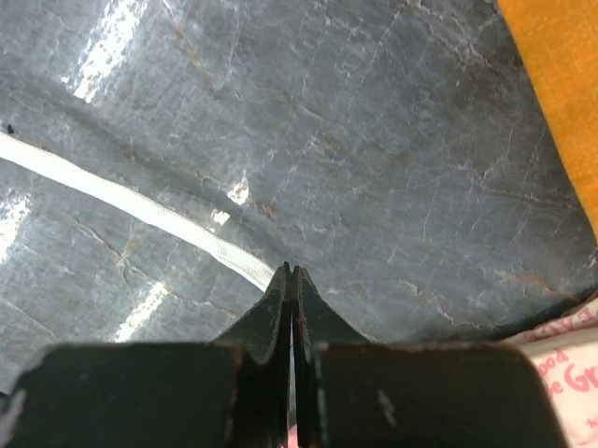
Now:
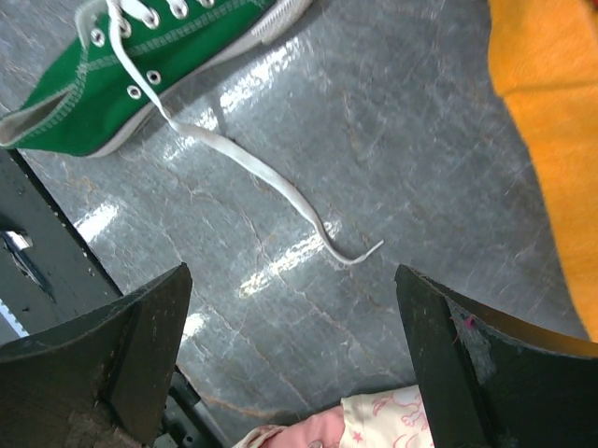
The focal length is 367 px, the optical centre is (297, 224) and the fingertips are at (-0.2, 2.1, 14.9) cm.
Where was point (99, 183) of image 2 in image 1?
out of view
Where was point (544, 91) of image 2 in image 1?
out of view
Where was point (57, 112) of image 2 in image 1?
out of view
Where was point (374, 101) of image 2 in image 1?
out of view
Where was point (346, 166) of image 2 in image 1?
[199, 105]
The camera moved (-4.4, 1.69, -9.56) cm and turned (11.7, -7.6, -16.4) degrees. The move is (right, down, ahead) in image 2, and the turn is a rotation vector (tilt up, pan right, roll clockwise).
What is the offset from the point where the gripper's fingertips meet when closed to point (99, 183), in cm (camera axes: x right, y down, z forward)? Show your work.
Match in image 1: out of view, so can't triangulate
Depth ≈ 30.8 cm
Right of the camera ≈ -16.8 cm
Down from the camera ≈ -3.5 cm
From the fingertips = (right, down, depth) − fingertips = (-16.8, -3.5, 30.8) − (-0.2, 2.1, 14.9) = (-16.6, -5.6, 15.9) cm
Between the fingers? no
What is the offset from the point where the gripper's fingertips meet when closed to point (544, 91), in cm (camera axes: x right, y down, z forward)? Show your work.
Match in image 1: out of view, so can't triangulate
Depth ≈ 17.8 cm
Right of the camera ≈ 12.2 cm
Down from the camera ≈ -6.6 cm
From the fingertips = (right, down, depth) − fingertips = (12.2, -6.6, 17.8) − (-0.2, 2.1, 14.9) = (12.4, -8.7, 2.9) cm
Between the fingers? no
